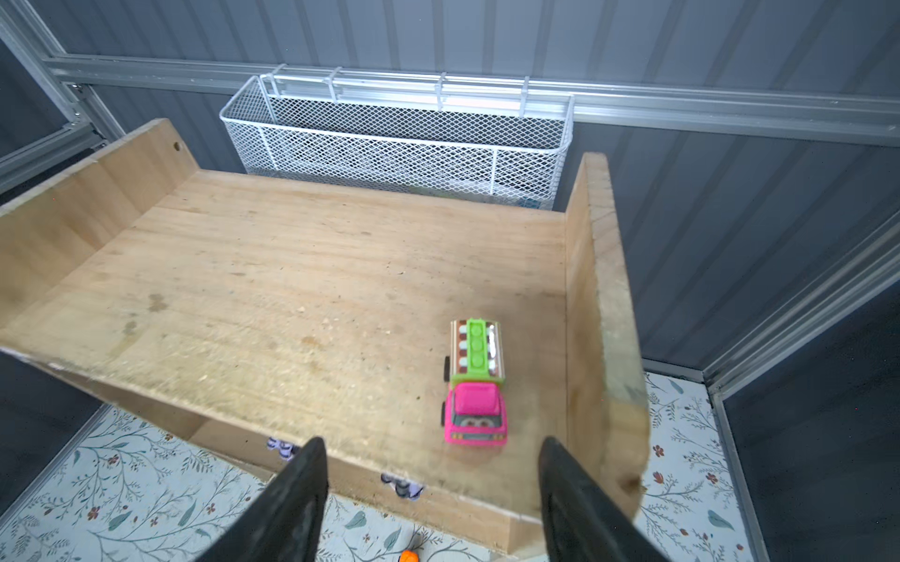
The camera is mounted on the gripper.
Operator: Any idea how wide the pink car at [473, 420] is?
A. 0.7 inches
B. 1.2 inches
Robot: B
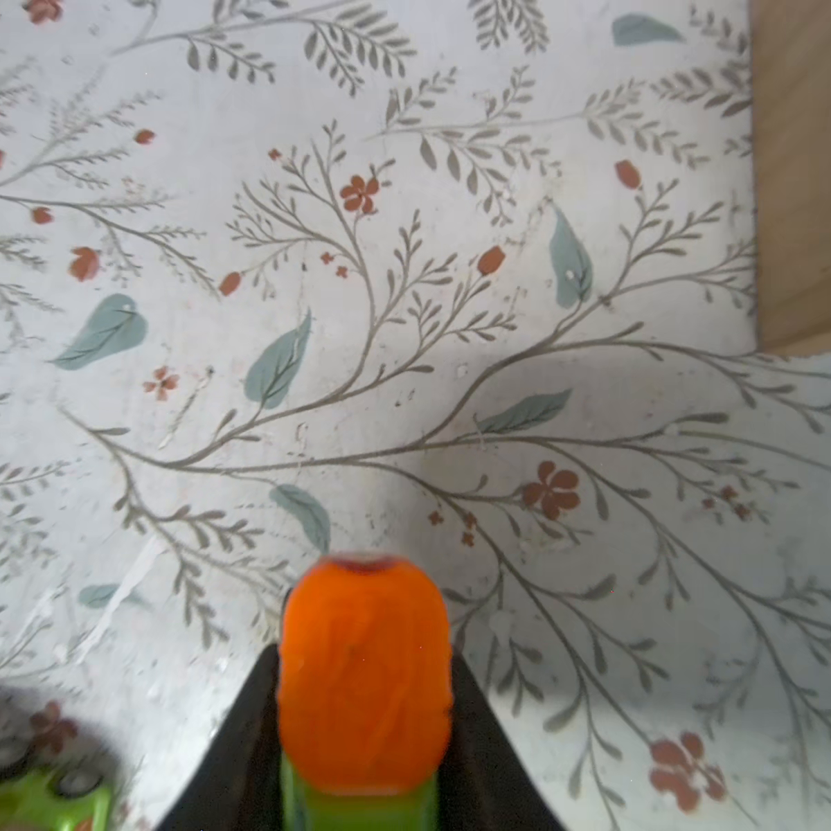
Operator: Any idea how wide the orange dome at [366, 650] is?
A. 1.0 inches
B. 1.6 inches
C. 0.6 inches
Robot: A
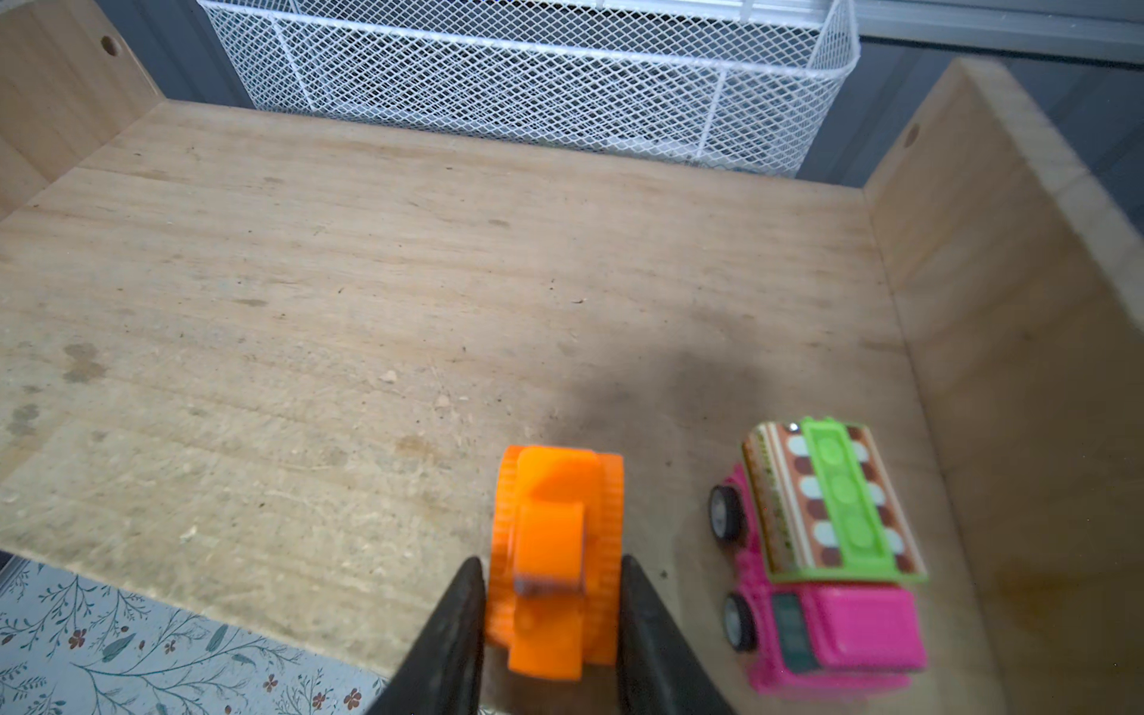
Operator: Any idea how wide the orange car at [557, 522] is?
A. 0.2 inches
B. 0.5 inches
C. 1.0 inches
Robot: C
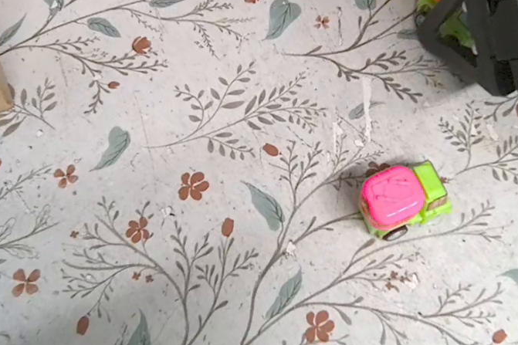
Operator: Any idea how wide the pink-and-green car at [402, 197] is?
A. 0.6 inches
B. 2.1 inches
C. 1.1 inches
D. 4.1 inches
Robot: C
